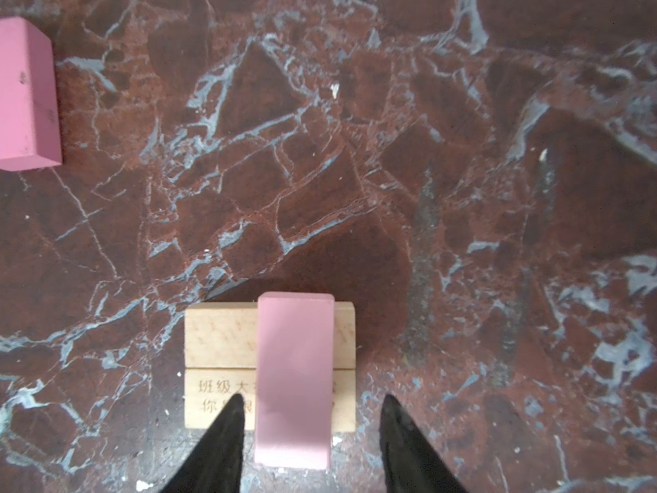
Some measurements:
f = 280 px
1. Where is the pink block located at <8, 50> relative to the pink bar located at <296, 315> in the image, left or right?
left
2. Should the gripper move up or down in the image if it needs to get away from the pink bar?
down
3. The gripper should steer clear of the pink block located at <8, 50>. Does that mean moving down or up in the image?
down
